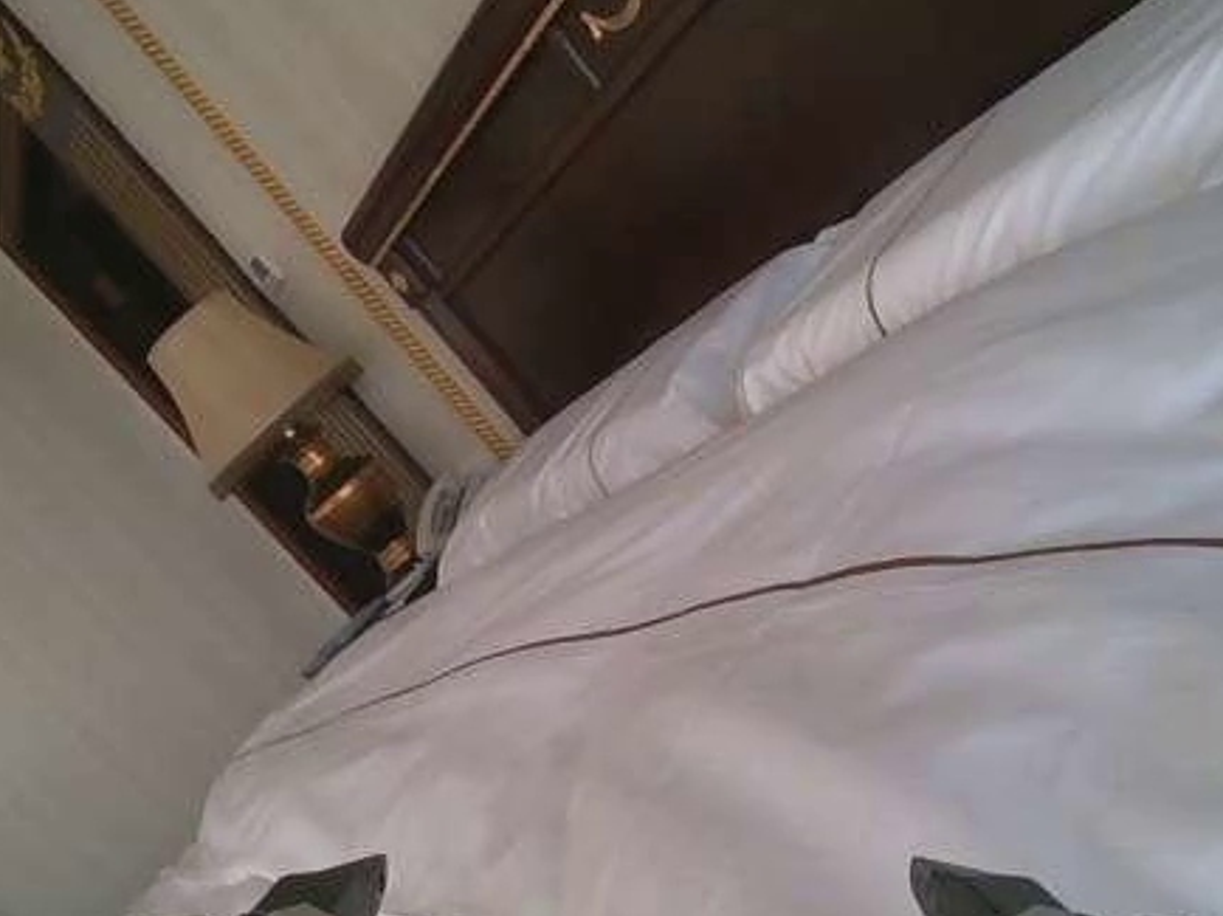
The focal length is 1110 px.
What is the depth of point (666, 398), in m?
1.273
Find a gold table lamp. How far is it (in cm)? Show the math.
Pixel: (252, 384)
Edge pixels: (149, 352), (393, 488)
Size in pixels = √((393 - 149)² + (488 - 352)²) = 279 px
Physical size ≈ 58.3 cm
Depth = focal length × physical size / size in pixels = 1110 × 58.3 / 279 = 231.9 cm
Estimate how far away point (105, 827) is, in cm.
329.9
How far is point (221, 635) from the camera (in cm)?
354.5
